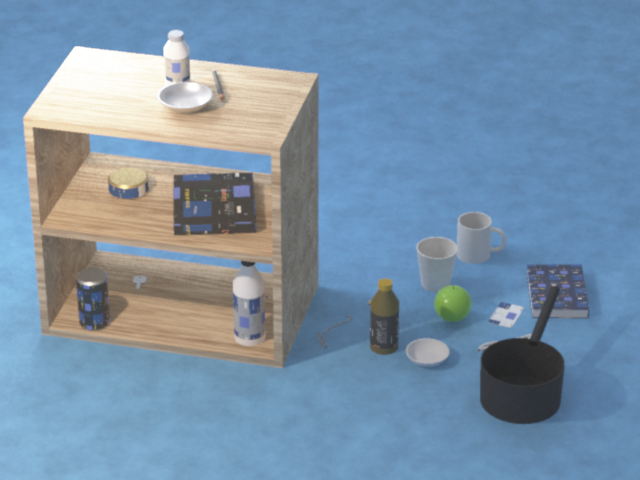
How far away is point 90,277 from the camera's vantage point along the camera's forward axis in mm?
4485

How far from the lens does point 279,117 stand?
14.019 feet

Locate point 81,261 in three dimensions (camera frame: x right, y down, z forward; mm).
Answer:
(-525, 47, 4702)

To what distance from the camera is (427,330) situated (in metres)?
4.566

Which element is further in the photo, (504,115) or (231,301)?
(504,115)

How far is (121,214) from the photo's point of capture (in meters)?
4.446

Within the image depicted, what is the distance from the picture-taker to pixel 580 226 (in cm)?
492.2

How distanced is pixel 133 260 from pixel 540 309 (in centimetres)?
91.3

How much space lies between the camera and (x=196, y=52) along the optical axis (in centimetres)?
566.0

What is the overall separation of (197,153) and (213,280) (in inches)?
23.40

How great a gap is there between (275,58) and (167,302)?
1198 mm

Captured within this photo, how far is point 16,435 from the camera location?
4255 mm

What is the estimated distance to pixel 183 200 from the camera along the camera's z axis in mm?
4447

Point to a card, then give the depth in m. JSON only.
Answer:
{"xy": [506, 315], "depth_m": 4.612}

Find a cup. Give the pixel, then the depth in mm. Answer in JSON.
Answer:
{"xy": [436, 262], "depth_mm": 4635}

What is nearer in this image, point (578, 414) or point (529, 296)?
point (578, 414)

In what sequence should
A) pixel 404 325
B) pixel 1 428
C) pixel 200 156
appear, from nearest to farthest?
pixel 1 428, pixel 404 325, pixel 200 156

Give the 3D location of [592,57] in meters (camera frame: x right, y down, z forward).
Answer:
(0.719, -0.482, 5.636)

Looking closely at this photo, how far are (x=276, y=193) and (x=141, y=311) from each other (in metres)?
0.536
